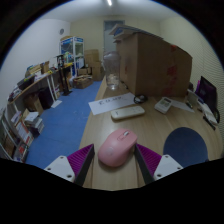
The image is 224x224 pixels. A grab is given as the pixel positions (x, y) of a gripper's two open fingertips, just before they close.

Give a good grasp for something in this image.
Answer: [[157, 102], [171, 109]]

